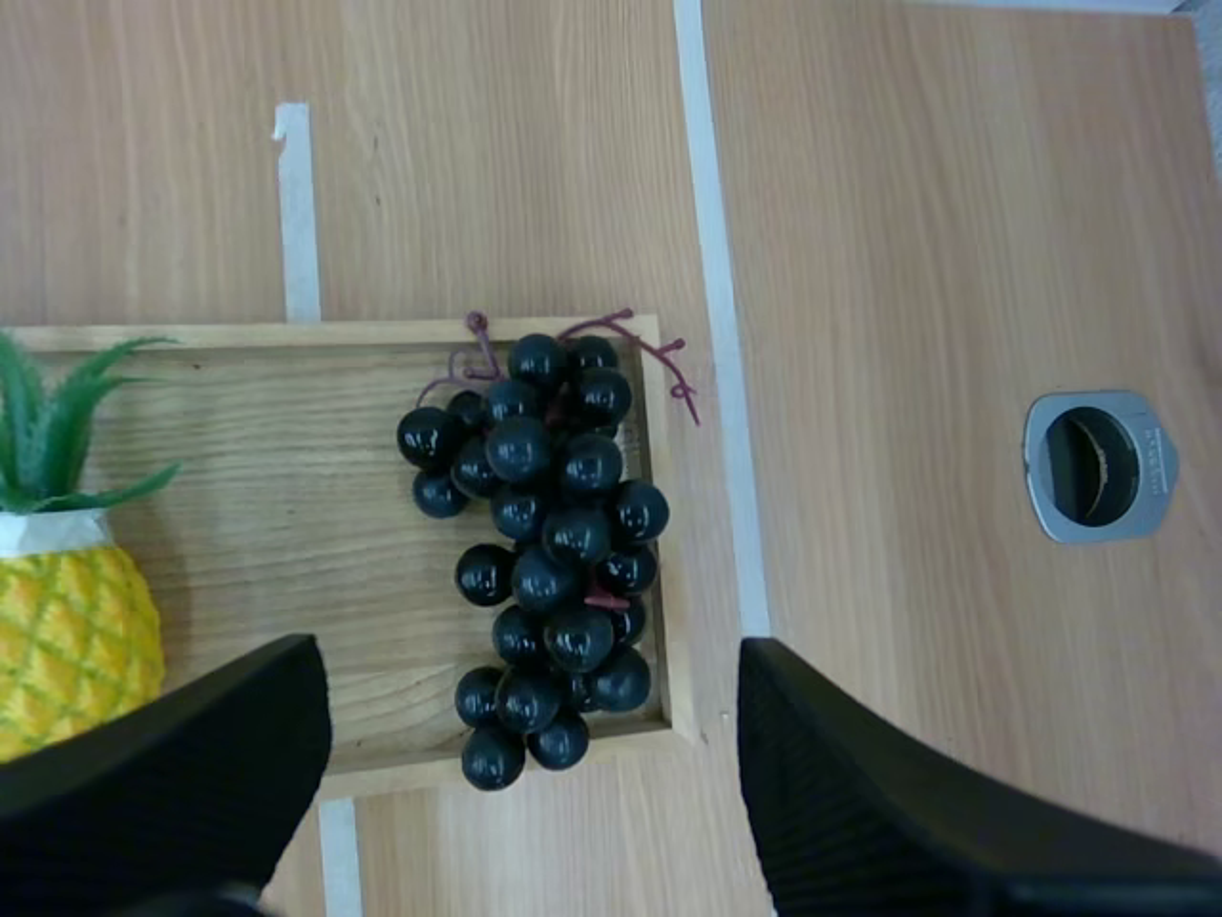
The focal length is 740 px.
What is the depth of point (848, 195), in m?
0.329
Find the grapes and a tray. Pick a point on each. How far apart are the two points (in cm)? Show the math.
Grapes: pixel (545, 554), depth ≈ 23.1 cm
Tray: pixel (289, 480), depth ≈ 26.5 cm
Difference in the image plane ≈ 9.8 cm
Depth difference = 26.5 - 23.1 = 3.4 cm
Straight-line distance = sqrt(difference in the image plane^2 + depth difference^2) = sqrt(9.8^2 + 3.4^2) = 10.4 cm
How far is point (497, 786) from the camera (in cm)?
23.8
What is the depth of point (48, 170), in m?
0.266
